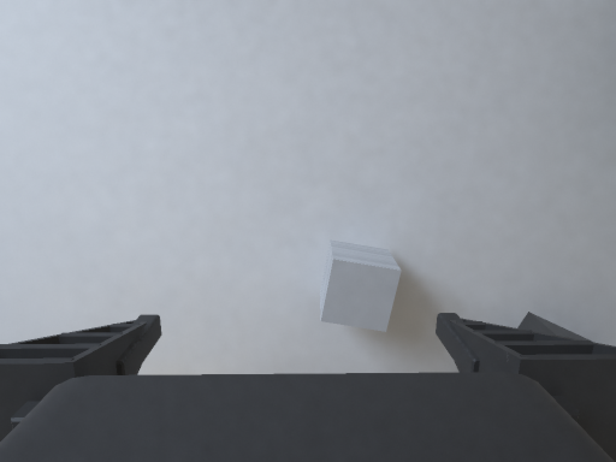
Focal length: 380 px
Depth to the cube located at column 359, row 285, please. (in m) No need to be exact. 0.15 m
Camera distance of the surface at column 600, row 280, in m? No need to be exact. 0.17 m
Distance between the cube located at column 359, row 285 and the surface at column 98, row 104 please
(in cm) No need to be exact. 13 cm
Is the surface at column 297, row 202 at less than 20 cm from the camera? yes
